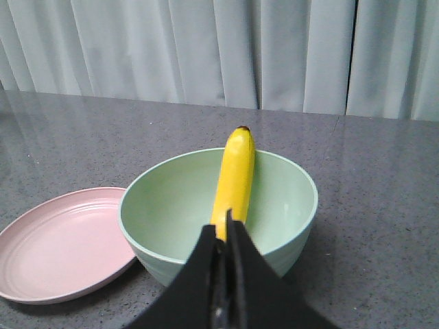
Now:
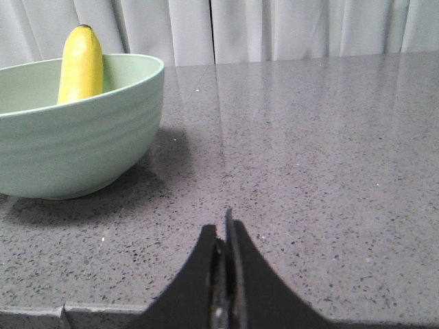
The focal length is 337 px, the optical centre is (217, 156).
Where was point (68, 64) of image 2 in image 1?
[226, 166]
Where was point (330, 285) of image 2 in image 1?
out of view
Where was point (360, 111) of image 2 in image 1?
out of view
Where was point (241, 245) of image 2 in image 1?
on the gripper
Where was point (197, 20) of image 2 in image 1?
[334, 72]
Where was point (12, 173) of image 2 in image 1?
hidden
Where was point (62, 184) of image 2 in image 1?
hidden
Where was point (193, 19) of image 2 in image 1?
[329, 71]
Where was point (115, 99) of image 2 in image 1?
[280, 252]
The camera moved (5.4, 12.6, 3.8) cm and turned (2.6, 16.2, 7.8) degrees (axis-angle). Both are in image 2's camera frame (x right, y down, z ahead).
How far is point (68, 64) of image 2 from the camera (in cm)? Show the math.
Same point in image 1: (226, 166)
Lens distortion: small
Corrected for the turn = (226, 166) rotated by (-2.6, -16.2, -7.8) degrees = (131, 187)
Shift in y = 187 − 64 = 123 px
Pixels from centre = 187 − 156 = 31 px
Depth = (focal length × move down − pixels from centre × move ahead) ÷ shift = (337 × 12.6 − 31 × 3.8) ÷ 123 = (4246.2 − 117.8) ÷ 123 = 4128.4 ÷ 123 = 33.6 cm
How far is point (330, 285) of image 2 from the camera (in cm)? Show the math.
Same point in image 1: out of view, so can't triangulate
Estimated depth ≈ 19.2 cm
